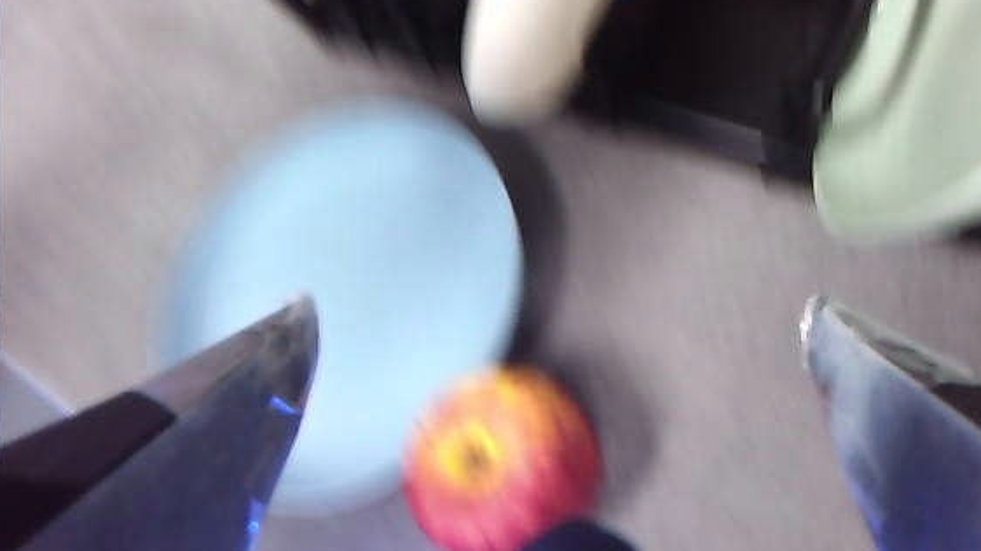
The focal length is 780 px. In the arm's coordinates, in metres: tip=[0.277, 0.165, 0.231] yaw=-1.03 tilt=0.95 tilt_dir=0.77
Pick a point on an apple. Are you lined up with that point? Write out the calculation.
Apple: at (503, 457)
Going straight down, the gripper lands at: (725, 503)
Gap right in the image ≈ -0.068 m
Gap up in the image ≈ 0.008 m
Image right, in the arm's axes = (cos(yaw), sin(yaw)) = (cos(-1.03), sin(-1.03)) = (0.515, -0.857)
Image up, in the arm's axes = (-sin(yaw), cos(yaw)) = (0.857, 0.515)
Move = gap right · image right + gap up · image up = -0.068 · (0.515, -0.857) + 0.008 · (0.857, 0.515) = (-0.028, 0.062) m
Target = tip + move = (0.277, 0.165) + (-0.028, 0.062) = (0.249, 0.227) m
Distance to move = √((-0.028)² + 0.062²) = 0.068 m
Lined up (within 0.02 m)? 0.068 ≥ 0.02, so no
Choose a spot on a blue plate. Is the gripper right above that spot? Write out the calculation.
Blue plate: at (351, 276)
Going straight down, the gripper lands at: (725, 503)
Gap right in the image ≈ -0.181 m
Gap up in the image ≈ 0.114 m
Image right, in the arm's axes = (cos(yaw), sin(yaw)) = (cos(-1.03), sin(-1.03)) = (0.515, -0.857)
Image up, in the arm's axes = (-sin(yaw), cos(yaw)) = (0.857, 0.515)
Move = gap right · image right + gap up · image up = -0.181 · (0.515, -0.857) + 0.114 · (0.857, 0.515) = (0.004, 0.214) m
Target = tip + move = (0.277, 0.165) + (0.004, 0.214) = (0.281, 0.379) m
Distance to move = √(0.004² + 0.214²) = 0.214 m
Lined up (within 0.02 m)? 0.214 ≥ 0.02, so no
